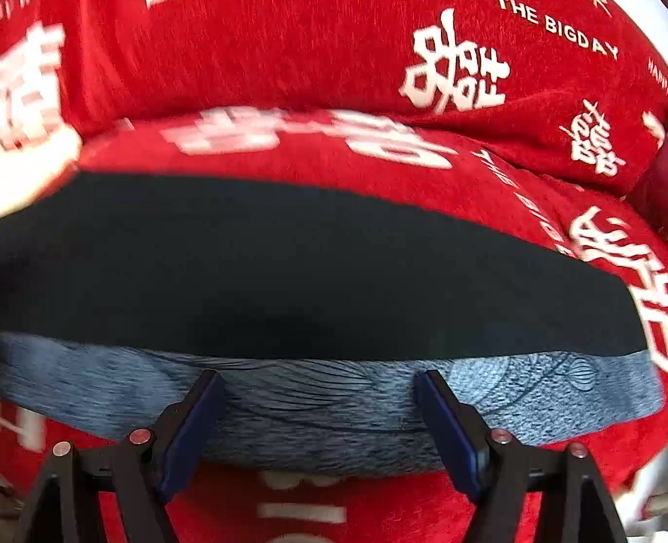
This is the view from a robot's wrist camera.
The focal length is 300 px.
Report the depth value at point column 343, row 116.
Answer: about 40.6 cm
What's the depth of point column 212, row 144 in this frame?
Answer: about 32.7 cm
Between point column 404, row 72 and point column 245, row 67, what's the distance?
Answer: about 23.0 cm
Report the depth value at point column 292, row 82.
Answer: about 37.1 cm
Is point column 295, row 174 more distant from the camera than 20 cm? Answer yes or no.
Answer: yes
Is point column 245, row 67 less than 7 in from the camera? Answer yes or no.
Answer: no
